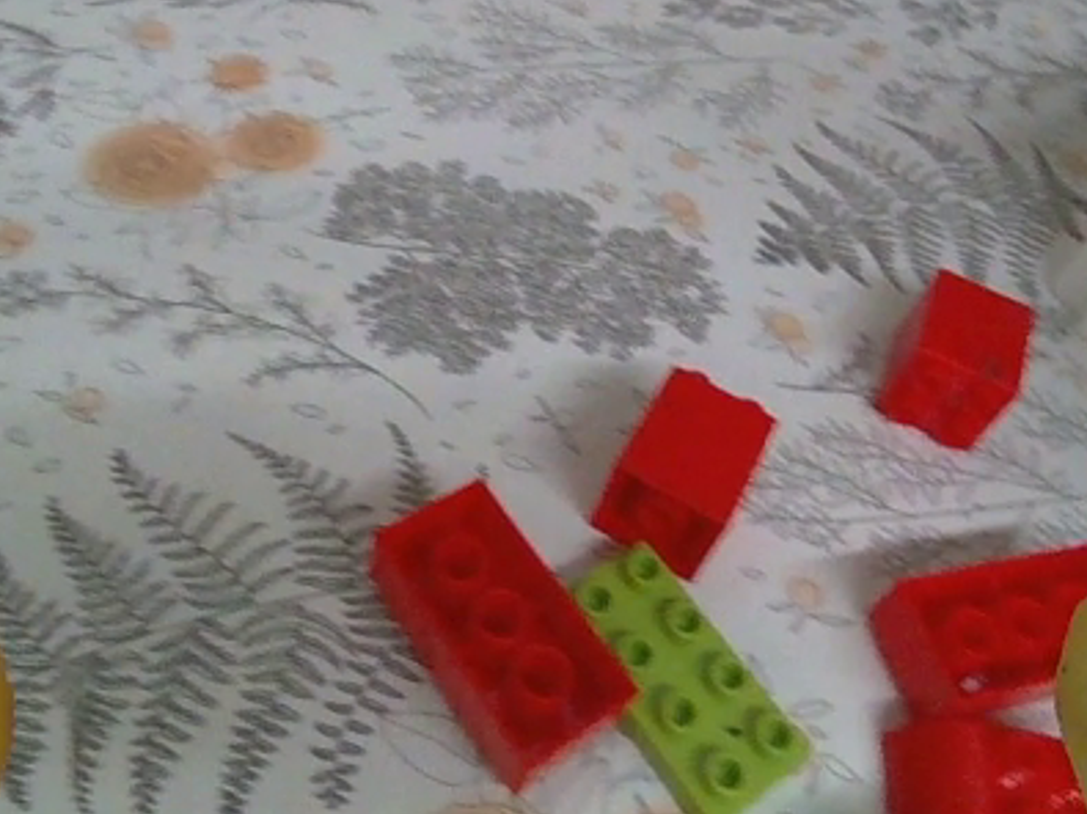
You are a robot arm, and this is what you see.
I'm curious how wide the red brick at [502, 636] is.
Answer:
3.6 centimetres
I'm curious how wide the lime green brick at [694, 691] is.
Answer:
3.2 centimetres
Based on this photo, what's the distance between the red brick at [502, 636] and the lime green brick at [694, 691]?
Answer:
4.8 centimetres
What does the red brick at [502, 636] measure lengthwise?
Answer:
6.3 centimetres
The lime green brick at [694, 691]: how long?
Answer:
6.2 centimetres
